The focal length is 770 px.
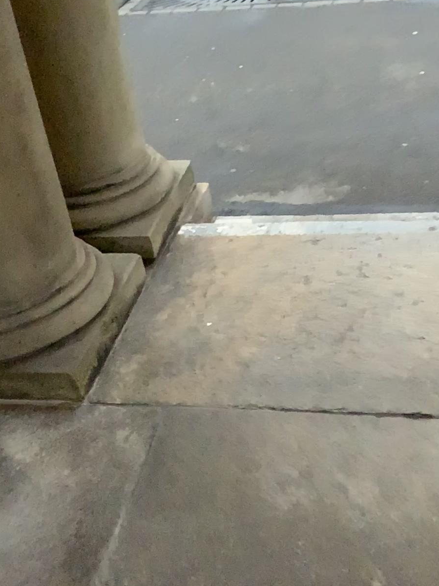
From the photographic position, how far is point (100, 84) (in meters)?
2.40

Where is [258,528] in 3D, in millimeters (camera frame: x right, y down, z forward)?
(81, 488, 1620)

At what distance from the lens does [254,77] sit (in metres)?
4.57

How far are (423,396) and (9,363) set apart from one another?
1.06 meters

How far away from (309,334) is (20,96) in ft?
3.19

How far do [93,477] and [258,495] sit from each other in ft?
1.29

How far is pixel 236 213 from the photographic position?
3180mm

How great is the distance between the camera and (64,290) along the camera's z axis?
2.08 m

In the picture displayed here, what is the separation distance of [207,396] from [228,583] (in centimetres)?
56

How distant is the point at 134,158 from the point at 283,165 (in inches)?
44.0

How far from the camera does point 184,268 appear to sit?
8.30ft

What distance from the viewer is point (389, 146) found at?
3.56 m

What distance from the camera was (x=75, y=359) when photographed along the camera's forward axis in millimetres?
2052

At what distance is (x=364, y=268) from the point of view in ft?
7.82

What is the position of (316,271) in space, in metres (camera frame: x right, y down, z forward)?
(0.30, -0.07, 2.40)

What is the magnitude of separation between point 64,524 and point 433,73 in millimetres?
3500

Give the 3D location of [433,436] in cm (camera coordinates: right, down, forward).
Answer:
(49, 33, 176)

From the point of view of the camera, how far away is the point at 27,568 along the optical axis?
1617mm
